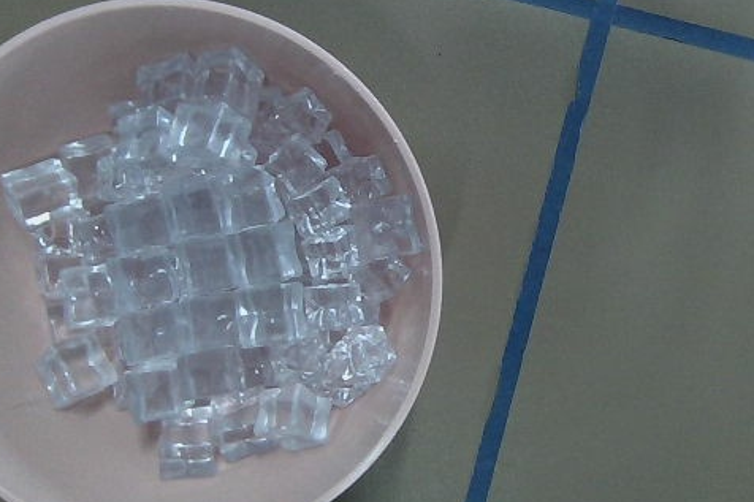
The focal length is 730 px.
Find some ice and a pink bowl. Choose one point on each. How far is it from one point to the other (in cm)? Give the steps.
Ice: pixel (73, 368), depth ≈ 31.5 cm
Pink bowl: pixel (78, 467), depth ≈ 29.9 cm
Difference in the image plane ≈ 4.0 cm
Depth difference = 31.5 - 29.9 = 1.6 cm
Distance = √(difference in the image plane² + depth difference²) = √(4.0² + 1.6²) = 4.3 cm
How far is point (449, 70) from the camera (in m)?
0.354
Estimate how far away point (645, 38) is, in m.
0.352
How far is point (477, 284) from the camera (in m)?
0.358
